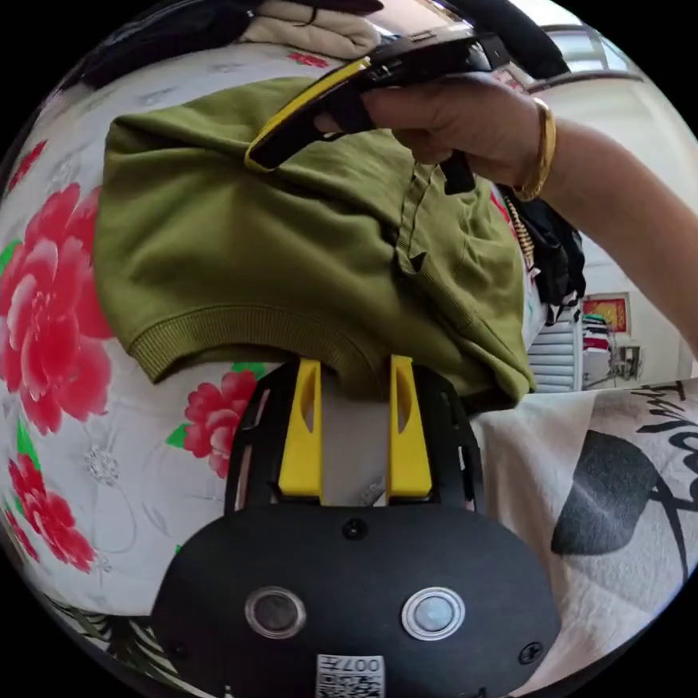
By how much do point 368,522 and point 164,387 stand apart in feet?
0.489

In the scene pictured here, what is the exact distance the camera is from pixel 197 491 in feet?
0.393

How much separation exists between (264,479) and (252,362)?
10.4cm

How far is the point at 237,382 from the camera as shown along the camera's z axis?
0.476 ft

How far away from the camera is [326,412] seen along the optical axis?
0.166 m

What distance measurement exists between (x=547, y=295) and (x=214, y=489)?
84.7 centimetres

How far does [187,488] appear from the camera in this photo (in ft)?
0.382

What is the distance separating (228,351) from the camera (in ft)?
0.470

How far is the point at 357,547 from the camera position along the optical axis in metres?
0.040

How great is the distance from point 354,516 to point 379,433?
14.6cm

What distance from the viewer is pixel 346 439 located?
173mm

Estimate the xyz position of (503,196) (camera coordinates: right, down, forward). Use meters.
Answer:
(0.440, -0.447, 0.460)

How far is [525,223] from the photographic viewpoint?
45.9 centimetres

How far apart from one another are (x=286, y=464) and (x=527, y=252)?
2.397 ft

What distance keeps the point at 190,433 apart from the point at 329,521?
0.433ft

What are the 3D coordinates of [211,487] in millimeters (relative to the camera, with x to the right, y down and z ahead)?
(-101, 99, 125)

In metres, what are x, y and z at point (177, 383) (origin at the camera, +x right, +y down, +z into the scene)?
(-0.116, 0.022, 0.124)

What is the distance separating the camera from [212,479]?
0.417 ft
